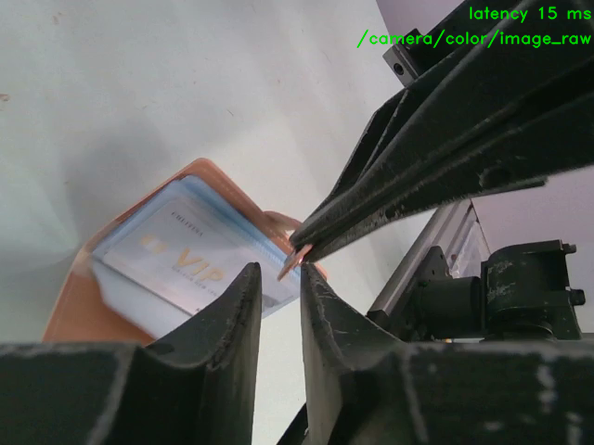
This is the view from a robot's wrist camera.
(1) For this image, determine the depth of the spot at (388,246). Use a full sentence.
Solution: The depth of the spot at (388,246) is 432 millimetres.
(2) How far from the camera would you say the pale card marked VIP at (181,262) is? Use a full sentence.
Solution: The camera sees the pale card marked VIP at (181,262) at a depth of 190 millimetres.
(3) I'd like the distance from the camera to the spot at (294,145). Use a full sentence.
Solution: From where the picture was taken, the spot at (294,145) is about 343 millimetres away.
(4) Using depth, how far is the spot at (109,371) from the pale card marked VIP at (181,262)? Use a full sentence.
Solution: The pale card marked VIP at (181,262) lies at a distance from the spot at (109,371) of about 163 millimetres.
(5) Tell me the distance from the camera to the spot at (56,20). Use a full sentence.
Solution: The spot at (56,20) sits 206 millimetres from the camera.
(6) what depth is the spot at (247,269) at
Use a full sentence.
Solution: The distance from the camera to the spot at (247,269) is 135 millimetres.
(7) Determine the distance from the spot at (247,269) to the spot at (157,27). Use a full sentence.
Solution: Measured in 3D, the distance from the spot at (247,269) to the spot at (157,27) is 204 millimetres.
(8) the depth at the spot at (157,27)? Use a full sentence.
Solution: Looking through the camera, the spot at (157,27) is about 258 millimetres away.
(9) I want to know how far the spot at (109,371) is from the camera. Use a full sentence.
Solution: The range from the camera to the spot at (109,371) is 32 millimetres.
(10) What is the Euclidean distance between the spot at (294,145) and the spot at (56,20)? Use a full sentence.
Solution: The segment joining the spot at (294,145) and the spot at (56,20) has a length of 190 millimetres.
